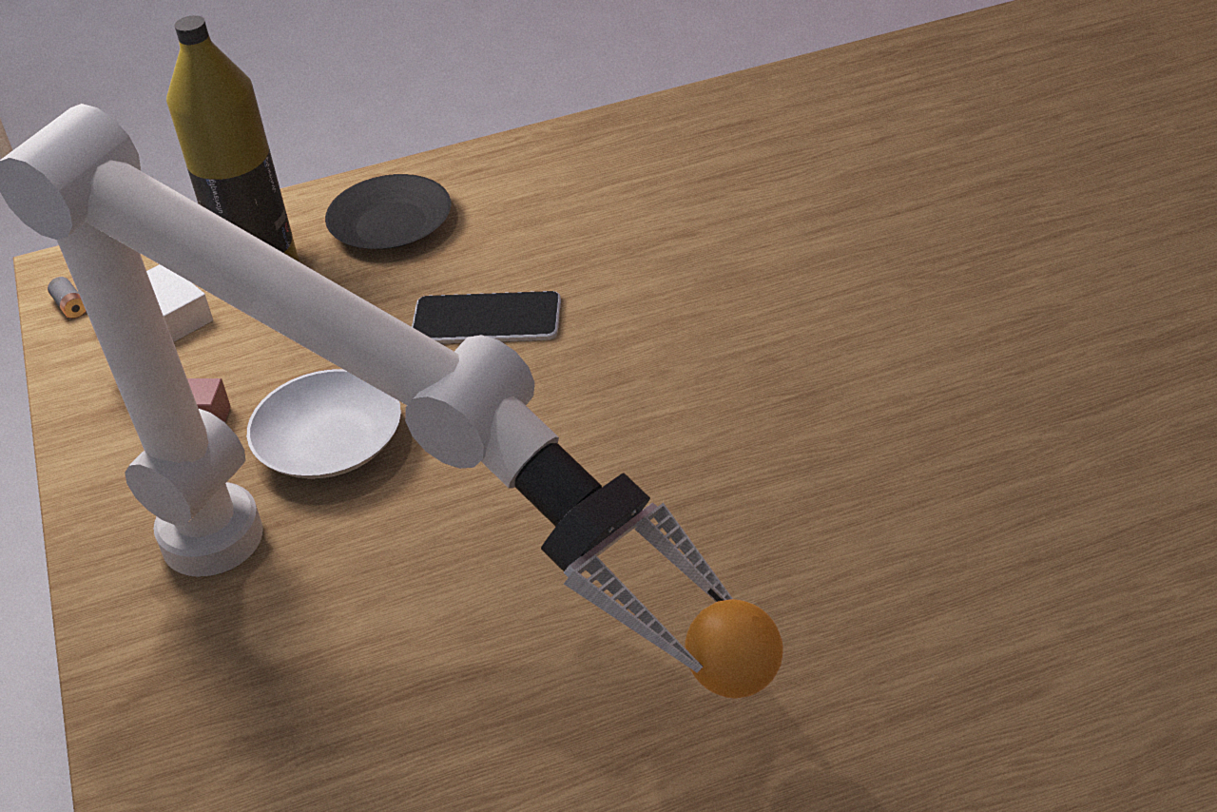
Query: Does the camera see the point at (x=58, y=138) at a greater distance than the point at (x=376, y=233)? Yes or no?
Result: no
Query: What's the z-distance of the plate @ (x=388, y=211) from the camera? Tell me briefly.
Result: The plate @ (x=388, y=211) sits about 1.83 meters away.
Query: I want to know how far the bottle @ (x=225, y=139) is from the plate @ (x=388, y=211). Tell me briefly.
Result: Around 0.27 meters.
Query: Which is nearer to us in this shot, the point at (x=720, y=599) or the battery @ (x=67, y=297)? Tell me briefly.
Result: That would be the point at (x=720, y=599).
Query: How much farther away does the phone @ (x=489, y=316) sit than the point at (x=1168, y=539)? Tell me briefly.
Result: It's 0.29 meters deeper.
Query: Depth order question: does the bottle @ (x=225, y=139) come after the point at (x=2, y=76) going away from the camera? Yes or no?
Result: no
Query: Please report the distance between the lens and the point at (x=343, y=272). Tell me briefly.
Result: I'd say 1.75 meters.
